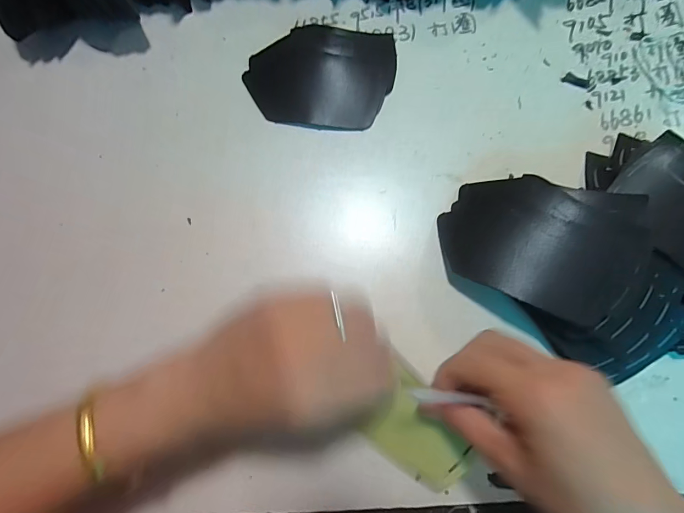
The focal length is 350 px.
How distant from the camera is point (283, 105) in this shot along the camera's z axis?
33.3 cm

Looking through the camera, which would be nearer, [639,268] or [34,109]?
[639,268]

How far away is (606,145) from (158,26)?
0.45 metres

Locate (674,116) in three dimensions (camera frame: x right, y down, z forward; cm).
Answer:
(30.6, -12.9, 31.8)

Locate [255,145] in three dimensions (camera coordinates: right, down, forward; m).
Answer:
(-0.082, -0.105, 0.327)

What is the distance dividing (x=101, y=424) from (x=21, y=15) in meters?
0.37

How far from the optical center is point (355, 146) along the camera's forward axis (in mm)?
324

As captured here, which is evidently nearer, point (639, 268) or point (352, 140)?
point (639, 268)

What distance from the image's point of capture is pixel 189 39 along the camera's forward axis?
1.141ft

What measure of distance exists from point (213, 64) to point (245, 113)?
6.4 centimetres

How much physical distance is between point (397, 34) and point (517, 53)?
0.12m

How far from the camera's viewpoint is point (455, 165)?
31.6 centimetres

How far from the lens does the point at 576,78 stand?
12.93 inches

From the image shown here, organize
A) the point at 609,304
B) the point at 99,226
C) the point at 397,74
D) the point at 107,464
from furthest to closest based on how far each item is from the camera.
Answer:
the point at 397,74 > the point at 99,226 > the point at 609,304 > the point at 107,464

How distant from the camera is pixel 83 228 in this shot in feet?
0.98

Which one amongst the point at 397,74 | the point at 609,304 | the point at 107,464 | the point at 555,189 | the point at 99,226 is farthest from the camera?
the point at 397,74

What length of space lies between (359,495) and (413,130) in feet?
1.01

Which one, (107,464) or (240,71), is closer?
(107,464)

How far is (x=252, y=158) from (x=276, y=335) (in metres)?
0.20

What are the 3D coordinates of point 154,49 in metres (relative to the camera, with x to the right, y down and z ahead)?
(-0.187, -0.206, 0.344)

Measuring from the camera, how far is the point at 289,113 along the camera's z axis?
331mm

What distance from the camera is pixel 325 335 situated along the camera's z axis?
18.9cm

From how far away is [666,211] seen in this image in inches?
9.85
